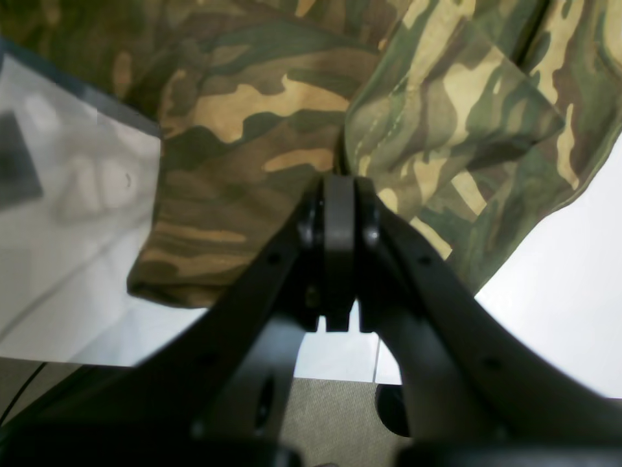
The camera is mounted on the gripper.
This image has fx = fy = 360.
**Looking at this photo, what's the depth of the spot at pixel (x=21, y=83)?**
188mm

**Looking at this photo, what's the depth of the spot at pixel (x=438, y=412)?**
63mm

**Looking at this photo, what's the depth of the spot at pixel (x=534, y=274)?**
201mm

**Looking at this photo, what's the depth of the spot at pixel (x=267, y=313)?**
69mm

